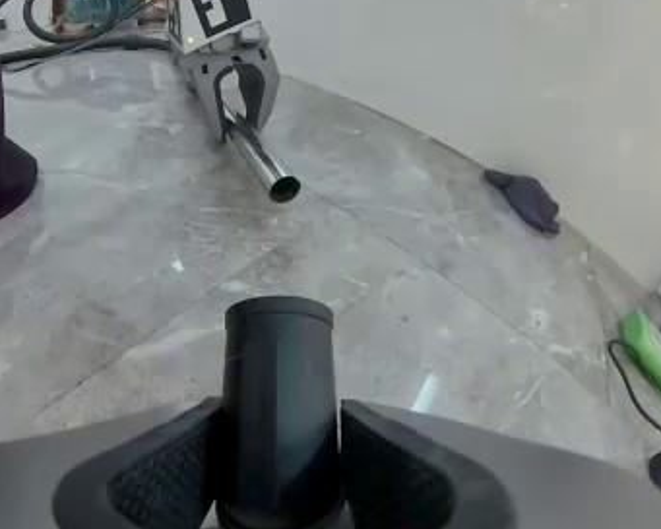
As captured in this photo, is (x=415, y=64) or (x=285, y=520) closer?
(x=285, y=520)

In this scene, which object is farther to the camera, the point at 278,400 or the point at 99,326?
the point at 99,326

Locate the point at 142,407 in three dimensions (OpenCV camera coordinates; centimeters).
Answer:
(-11.2, 9.1, 14.7)

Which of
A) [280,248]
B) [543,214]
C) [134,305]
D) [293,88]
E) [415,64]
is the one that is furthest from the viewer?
[293,88]

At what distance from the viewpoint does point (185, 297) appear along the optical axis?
0.680 ft

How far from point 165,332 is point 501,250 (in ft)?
1.38

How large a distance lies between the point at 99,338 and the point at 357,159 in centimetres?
41.3

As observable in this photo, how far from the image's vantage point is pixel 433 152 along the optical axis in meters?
0.58

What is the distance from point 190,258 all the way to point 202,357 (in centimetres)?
9.2

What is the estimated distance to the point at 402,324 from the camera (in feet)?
0.84

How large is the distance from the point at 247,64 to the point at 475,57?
1.580 feet

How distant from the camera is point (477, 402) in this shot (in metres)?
0.22

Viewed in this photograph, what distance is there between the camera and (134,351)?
167 mm

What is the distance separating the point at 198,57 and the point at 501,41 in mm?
559

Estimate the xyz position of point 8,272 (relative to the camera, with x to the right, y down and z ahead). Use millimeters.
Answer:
(-268, 10, 158)

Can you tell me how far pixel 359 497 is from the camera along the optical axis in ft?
0.27

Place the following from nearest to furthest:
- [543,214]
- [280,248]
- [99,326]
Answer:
[99,326] < [280,248] < [543,214]

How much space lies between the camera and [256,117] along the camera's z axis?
0.33 m

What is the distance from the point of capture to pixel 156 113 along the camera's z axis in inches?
15.48

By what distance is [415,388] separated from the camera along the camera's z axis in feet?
0.71

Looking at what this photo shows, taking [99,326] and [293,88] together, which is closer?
[99,326]

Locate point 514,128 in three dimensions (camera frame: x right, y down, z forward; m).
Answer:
(0.390, -0.274, 0.540)

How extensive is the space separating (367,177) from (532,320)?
0.28 meters
